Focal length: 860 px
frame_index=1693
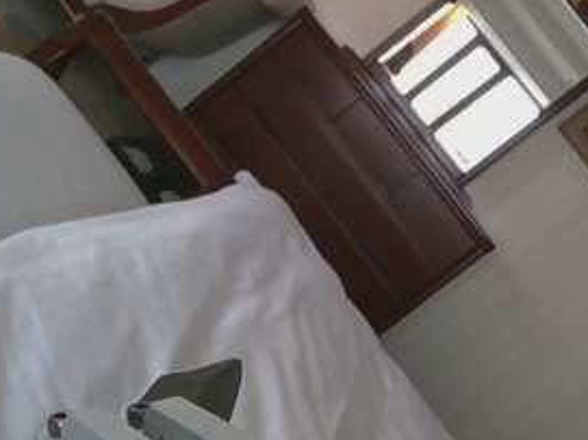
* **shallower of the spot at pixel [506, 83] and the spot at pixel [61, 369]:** The spot at pixel [61, 369].
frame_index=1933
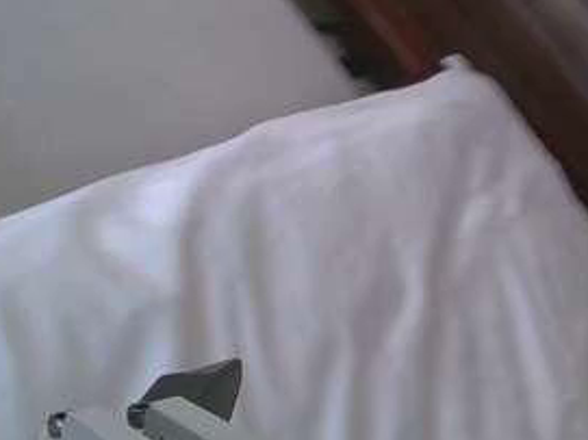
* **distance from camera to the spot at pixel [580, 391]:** 0.88 meters.
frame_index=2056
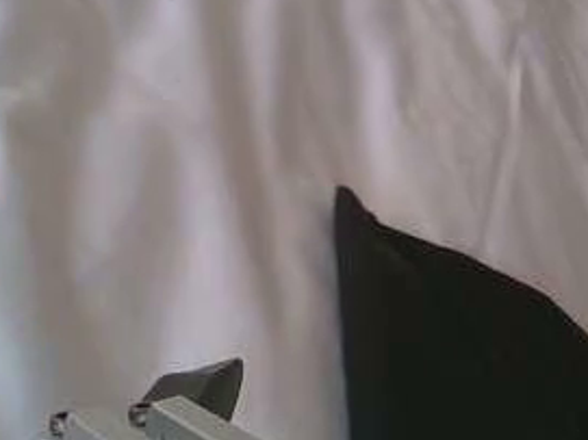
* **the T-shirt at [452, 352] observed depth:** 0.33 meters.
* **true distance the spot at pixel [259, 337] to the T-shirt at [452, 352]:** 0.10 meters.
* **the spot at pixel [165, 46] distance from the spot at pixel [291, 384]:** 0.15 meters.
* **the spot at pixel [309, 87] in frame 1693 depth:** 3.28 meters.
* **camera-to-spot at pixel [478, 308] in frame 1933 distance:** 0.86 meters.
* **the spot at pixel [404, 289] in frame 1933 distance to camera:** 0.73 meters.
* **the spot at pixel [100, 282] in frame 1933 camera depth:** 0.44 meters.
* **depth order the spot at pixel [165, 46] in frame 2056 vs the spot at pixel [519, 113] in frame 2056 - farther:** The spot at pixel [519, 113] in frame 2056.
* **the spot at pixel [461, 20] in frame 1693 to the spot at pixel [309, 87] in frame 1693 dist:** 0.80 meters.
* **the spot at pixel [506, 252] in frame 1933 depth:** 1.02 meters.
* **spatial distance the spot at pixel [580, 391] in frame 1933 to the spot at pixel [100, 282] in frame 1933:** 0.61 meters.
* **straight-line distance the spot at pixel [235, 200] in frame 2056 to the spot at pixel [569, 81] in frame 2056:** 0.54 meters.
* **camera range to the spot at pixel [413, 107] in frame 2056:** 0.46 meters.
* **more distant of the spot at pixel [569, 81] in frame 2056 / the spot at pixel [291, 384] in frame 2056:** The spot at pixel [569, 81] in frame 2056.
